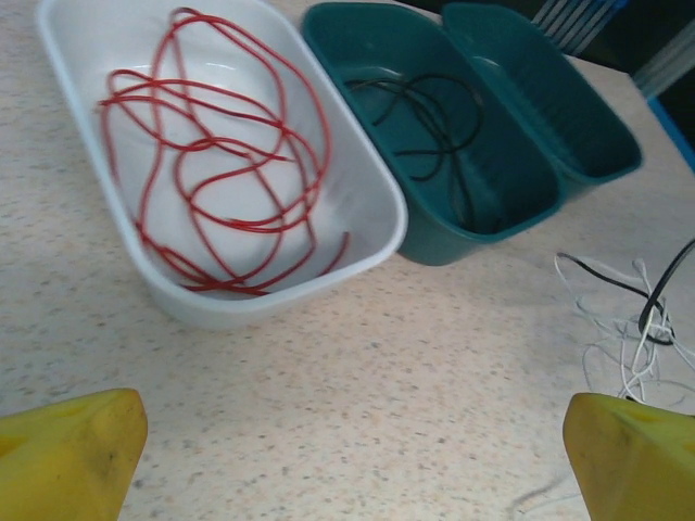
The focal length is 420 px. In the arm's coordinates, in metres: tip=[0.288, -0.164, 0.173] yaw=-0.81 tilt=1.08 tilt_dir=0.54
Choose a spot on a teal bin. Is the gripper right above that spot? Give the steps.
Teal bin: pixel (497, 185)
Where the gripper would land: (234, 477)
Error right in the image ≈ 0.202 m
Error up in the image ≈ 0.255 m
Image right, in the arm's axes = (cos(yaw), sin(yaw)) = (cos(-0.81), sin(-0.81)) = (0.689, -0.724)
Image up, in the arm's axes = (-sin(yaw), cos(yaw)) = (0.724, 0.689)
Move = error right × image right + error up × image up = 0.202 × (0.689, -0.724) + 0.255 × (0.724, 0.689) = (0.324, 0.029) m
Target = tip + move = (0.288, -0.164) + (0.324, 0.029) = (0.612, -0.135) m
Length of the move = √(0.324² + 0.029²) = 0.325 m
Lined up (within 0.02 m)? 0.325 ≥ 0.02, so no
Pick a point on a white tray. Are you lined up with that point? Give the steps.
White tray: pixel (92, 37)
Where the gripper would land: (234, 477)
Error right in the image ≈ -0.138 m
Error up in the image ≈ 0.248 m
Image right, in the arm's axes = (cos(yaw), sin(yaw)) = (cos(-0.81), sin(-0.81)) = (0.689, -0.724)
Image up, in the arm's axes = (-sin(yaw), cos(yaw)) = (0.724, 0.689)
Move = error right × image right + error up × image up = -0.138 × (0.689, -0.724) + 0.248 × (0.724, 0.689) = (0.084, 0.271) m
Target = tip + move = (0.288, -0.164) + (0.084, 0.271) = (0.372, 0.107) m
Length of the move = √(0.084² + 0.271²) = 0.284 m
Lined up (within 0.02 m)? 0.284 ≥ 0.02, so no
